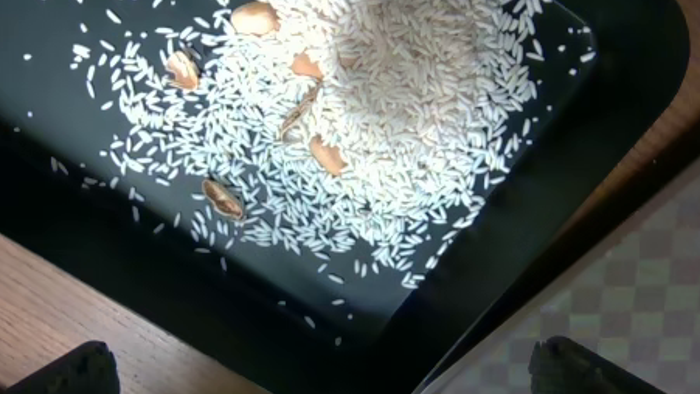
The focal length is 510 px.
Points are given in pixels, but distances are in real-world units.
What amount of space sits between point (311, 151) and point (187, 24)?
68mm

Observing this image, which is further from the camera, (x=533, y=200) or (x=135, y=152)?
(x=135, y=152)

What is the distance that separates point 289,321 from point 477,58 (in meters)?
0.137

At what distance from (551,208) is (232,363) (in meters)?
0.129

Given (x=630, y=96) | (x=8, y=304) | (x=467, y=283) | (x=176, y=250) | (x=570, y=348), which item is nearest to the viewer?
(x=570, y=348)

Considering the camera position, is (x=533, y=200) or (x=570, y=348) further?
(x=533, y=200)

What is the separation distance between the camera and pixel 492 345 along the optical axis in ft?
0.750

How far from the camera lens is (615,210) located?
0.208 meters

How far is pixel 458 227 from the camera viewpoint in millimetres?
212

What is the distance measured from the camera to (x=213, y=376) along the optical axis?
24.8cm

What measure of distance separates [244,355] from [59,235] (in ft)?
0.286

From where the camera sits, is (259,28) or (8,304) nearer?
(259,28)

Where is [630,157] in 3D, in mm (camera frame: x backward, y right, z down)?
(-201, 109, -15)

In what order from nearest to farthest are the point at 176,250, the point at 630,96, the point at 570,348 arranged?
the point at 570,348, the point at 630,96, the point at 176,250

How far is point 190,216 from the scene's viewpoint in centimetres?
21.6

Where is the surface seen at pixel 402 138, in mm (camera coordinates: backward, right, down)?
(-197, 20, -23)

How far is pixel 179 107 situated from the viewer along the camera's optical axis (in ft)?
0.655

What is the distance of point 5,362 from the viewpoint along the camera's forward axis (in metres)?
0.253

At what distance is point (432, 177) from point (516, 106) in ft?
0.136

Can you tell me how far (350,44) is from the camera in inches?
7.32

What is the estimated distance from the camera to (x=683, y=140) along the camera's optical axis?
0.198 metres

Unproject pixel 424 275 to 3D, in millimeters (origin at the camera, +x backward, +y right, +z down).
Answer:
(-220, 32, 34)

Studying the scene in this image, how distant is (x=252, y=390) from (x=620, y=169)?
193 mm
